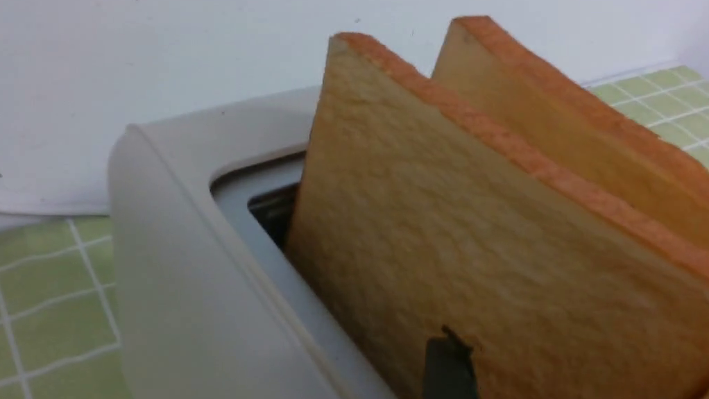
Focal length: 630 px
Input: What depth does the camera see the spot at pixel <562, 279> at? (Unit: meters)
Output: Estimated at 0.097 meters.
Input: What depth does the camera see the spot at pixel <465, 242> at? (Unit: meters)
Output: Estimated at 0.110 meters.
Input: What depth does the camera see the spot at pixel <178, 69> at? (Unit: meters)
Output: Estimated at 0.355 meters.
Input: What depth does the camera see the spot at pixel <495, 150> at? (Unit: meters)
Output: Estimated at 0.101 meters.
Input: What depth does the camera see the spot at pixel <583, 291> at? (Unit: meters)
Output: Estimated at 0.095 meters.
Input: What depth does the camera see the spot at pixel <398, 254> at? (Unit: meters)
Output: Estimated at 0.123 meters.
